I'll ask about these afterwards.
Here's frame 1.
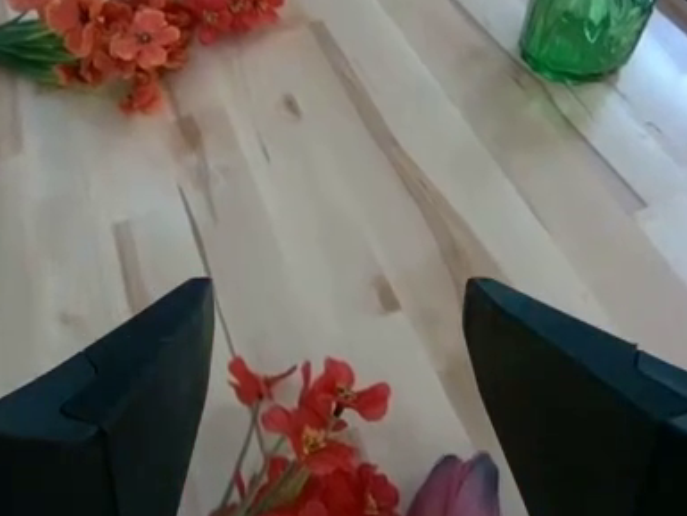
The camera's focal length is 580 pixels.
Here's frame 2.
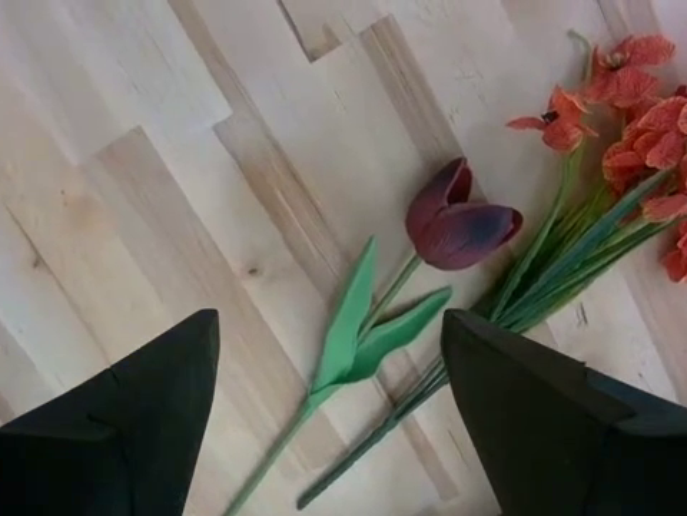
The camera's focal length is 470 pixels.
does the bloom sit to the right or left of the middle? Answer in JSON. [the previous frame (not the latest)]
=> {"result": "right"}
